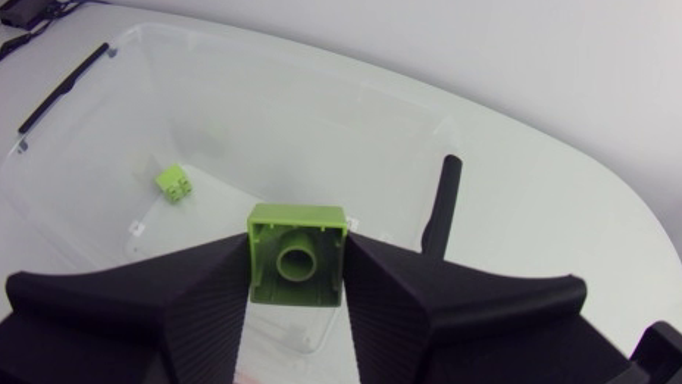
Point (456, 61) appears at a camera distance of 45.1 centimetres.
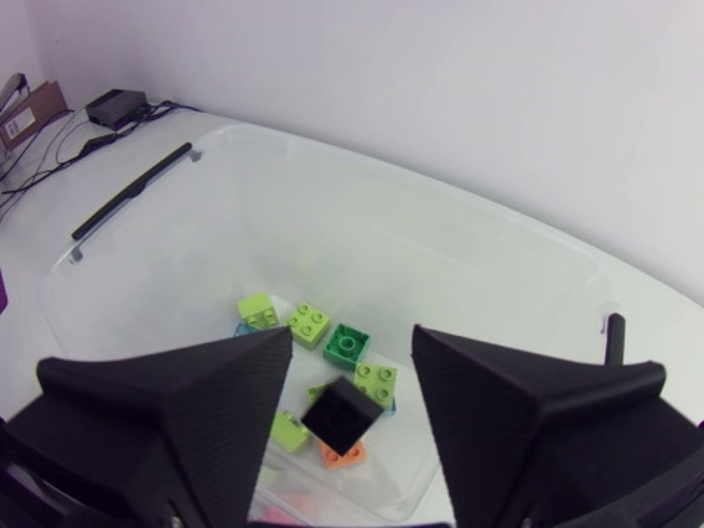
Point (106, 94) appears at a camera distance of 70.1 centimetres.
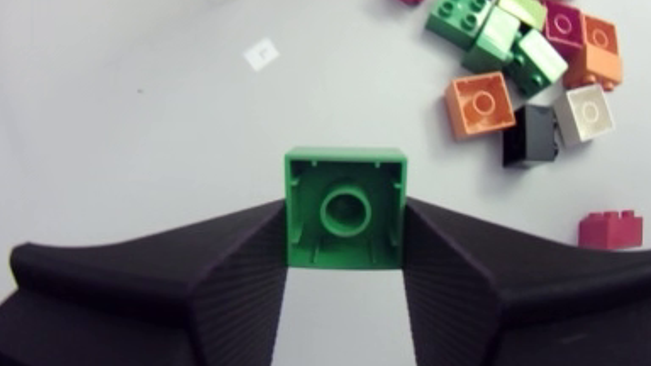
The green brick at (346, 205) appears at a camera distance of 10.9 centimetres.
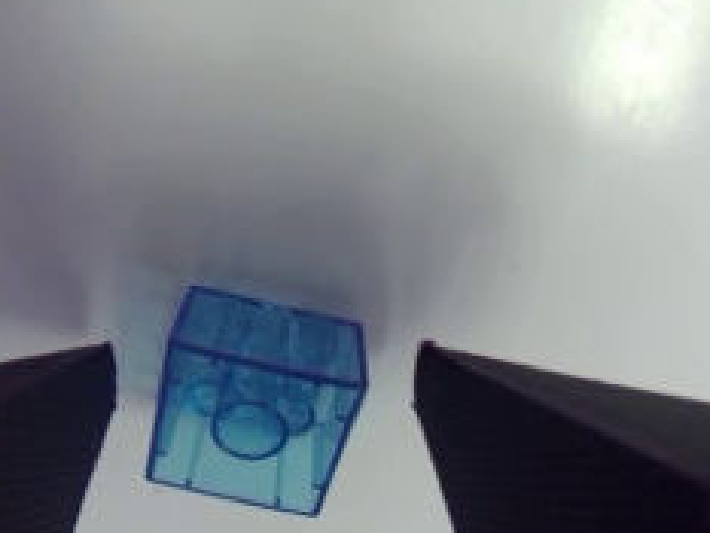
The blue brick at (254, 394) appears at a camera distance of 10.9 centimetres.
